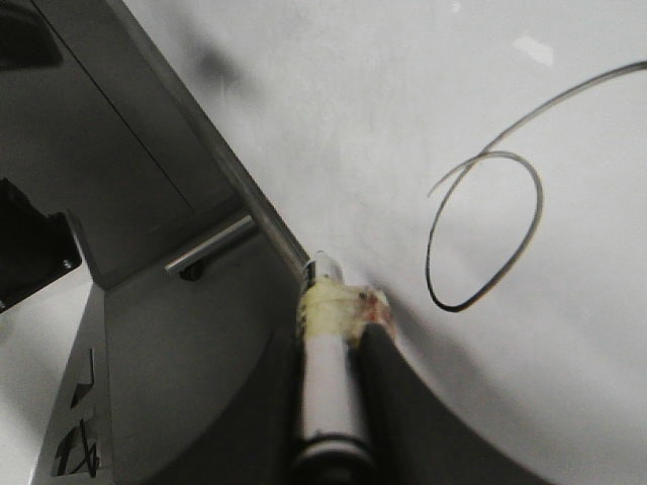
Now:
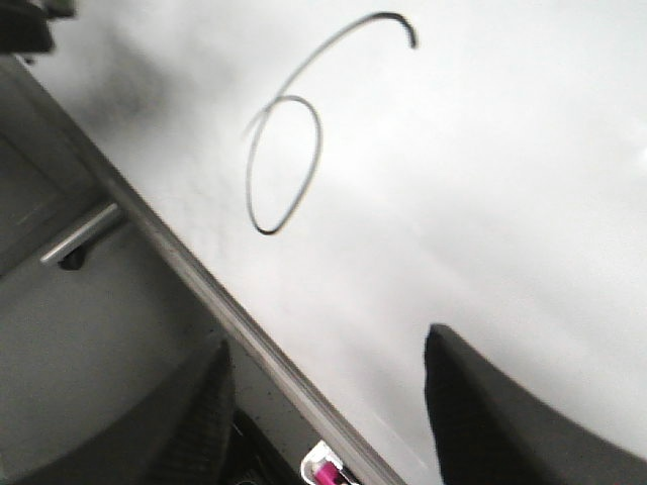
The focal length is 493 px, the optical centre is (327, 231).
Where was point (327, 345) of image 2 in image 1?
hidden
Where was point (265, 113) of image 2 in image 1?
[464, 169]
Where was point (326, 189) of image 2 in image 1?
[541, 269]
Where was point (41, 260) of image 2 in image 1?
[165, 269]
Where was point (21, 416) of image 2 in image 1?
[129, 416]
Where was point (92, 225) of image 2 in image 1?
[212, 241]
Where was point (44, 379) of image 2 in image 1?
[154, 382]
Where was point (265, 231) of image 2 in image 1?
[446, 306]
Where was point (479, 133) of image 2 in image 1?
out of view
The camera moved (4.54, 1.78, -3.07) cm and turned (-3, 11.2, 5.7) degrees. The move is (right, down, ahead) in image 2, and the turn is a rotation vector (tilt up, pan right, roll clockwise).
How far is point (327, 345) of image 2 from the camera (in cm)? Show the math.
In image 1: hidden, so can't triangulate
Depth: about 25.5 cm
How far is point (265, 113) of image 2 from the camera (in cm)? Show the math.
In image 1: (464, 169)
Lens distortion: small
Corrected for the turn = (464, 169) rotated by (3, -11.2, -5.7) degrees = (357, 137)
Disparity in x = 357 - 265 = 92 px
Pixels from centre = 357 - 327 = 30 px
Depth = (focal length * move right - pixels from centre * move ahead) / disparity = (493 * 4.54 - 30 * (-3.07)) / 92 = (2238.22 - (-92.1)) / 92 = 2330.32 / 92 = 25.3 cm
